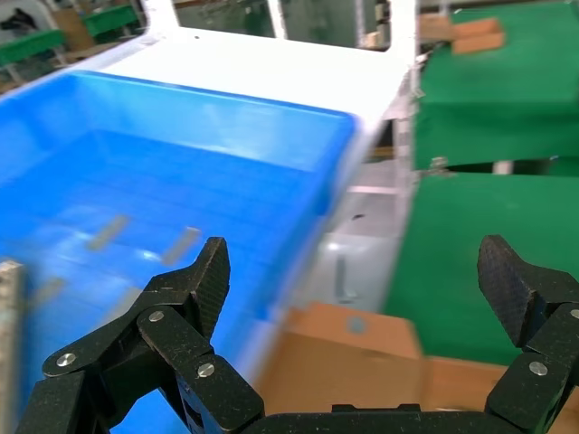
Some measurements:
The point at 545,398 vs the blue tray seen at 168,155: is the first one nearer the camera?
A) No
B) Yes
B)
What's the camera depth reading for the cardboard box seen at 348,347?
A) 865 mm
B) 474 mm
B)
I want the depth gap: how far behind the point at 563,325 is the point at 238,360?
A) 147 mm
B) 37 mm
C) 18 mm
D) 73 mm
A)
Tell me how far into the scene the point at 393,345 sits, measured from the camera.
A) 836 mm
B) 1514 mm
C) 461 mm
C)
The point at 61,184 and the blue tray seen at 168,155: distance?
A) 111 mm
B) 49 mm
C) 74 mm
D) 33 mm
A)
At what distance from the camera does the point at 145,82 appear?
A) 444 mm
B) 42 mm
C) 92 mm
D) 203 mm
A)
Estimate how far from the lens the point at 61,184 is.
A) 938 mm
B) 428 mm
B)
